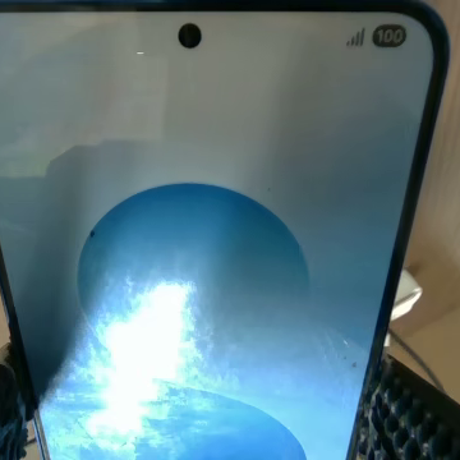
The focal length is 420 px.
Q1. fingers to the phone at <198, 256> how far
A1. 35 millimeters.

